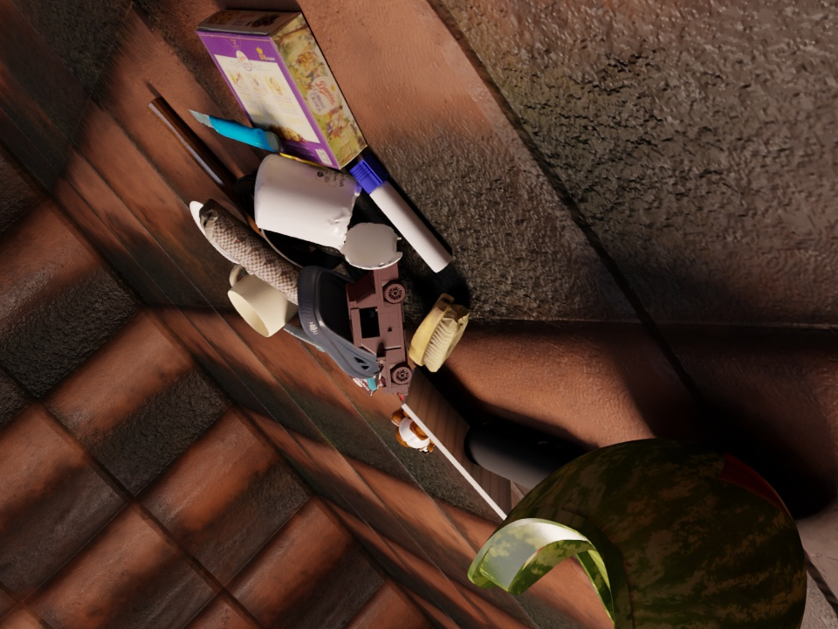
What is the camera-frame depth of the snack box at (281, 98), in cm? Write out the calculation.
Edge pixels: (241, 9), (337, 169)
Real span across the view: about 18.0 cm
Span in the image = sqrt((337 - 241)^2 + (169 - 9)^2) = 187 px
Focal length: about 800 px
Distance = focal length * real span / span in the image = 800 * 18.0 / 187 = 77.0 cm
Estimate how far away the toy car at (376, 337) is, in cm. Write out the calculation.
Edge pixels: (396, 264), (402, 399)
Real span across the view: about 15.3 cm
Span in the image = sqrt((402 - 396)^2 + (399 - 264)^2) = 135 px
Distance = focal length * real span / span in the image = 800 * 15.3 / 135 = 90.7 cm
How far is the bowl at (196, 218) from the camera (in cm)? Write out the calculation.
Edge pixels: (195, 200), (230, 261)
Real span across the view: about 10.0 cm
Span in the image = sqrt((230 - 195)^2 + (261 - 200)^2) = 70 px
Distance = focal length * real span / span in the image = 800 * 10.0 / 70 = 114.3 cm
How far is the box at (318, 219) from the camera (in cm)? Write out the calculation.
Edge pixels: (253, 194), (402, 254)
Real span across the view: about 16.5 cm
Span in the image = sqrt((402 - 253)^2 + (254 - 194)^2) = 161 px
Distance = focal length * real span / span in the image = 800 * 16.5 / 161 = 82.0 cm
